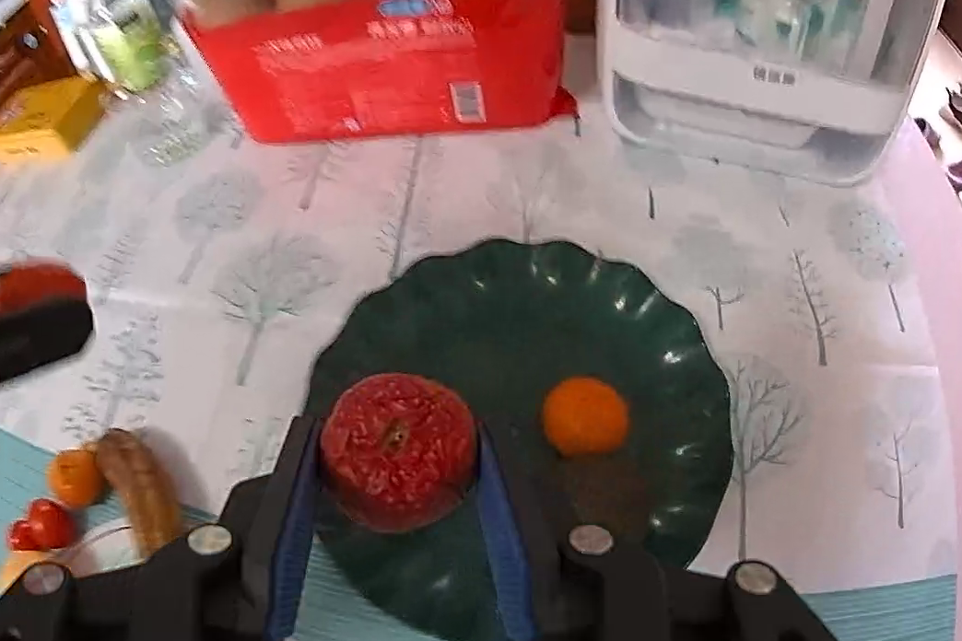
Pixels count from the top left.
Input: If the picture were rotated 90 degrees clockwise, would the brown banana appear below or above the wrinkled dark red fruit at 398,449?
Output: above
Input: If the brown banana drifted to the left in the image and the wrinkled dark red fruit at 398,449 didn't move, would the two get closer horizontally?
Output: no
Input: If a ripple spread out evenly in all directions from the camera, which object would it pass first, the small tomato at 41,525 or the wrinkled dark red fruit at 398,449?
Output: the wrinkled dark red fruit
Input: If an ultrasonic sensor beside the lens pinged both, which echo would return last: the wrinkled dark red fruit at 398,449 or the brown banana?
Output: the brown banana
